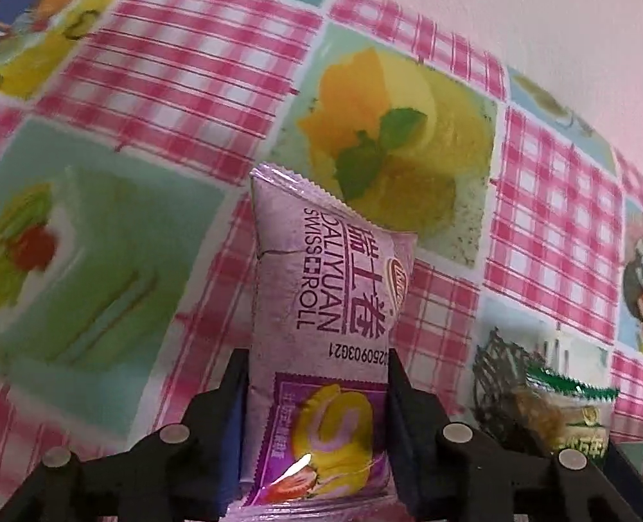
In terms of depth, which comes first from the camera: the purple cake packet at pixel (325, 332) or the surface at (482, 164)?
The purple cake packet at pixel (325, 332).
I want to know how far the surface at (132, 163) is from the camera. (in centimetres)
Around 15.3 cm.
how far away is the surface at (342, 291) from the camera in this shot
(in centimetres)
Around 9.6 cm.
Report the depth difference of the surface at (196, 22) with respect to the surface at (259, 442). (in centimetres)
Around 9.7 cm.
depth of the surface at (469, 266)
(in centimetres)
Around 18.1 cm.
